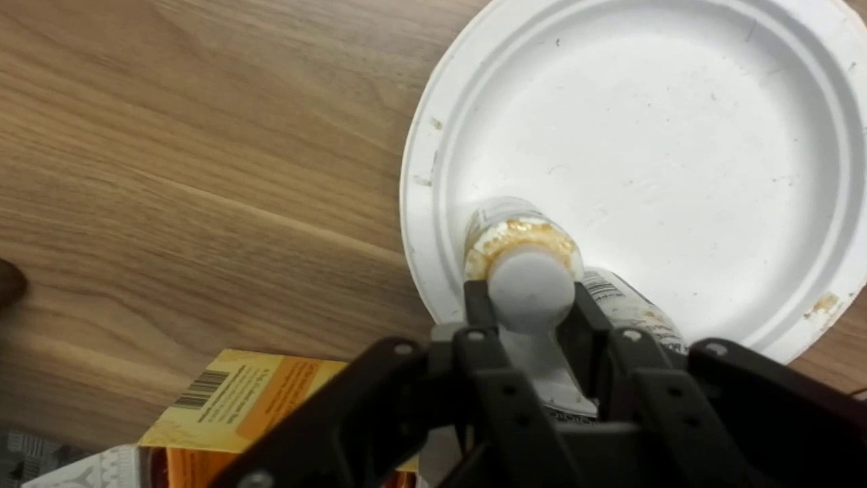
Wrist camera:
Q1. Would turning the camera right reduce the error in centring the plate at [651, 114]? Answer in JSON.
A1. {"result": "yes"}

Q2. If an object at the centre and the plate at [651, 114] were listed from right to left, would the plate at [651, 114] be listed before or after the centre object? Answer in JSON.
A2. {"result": "before"}

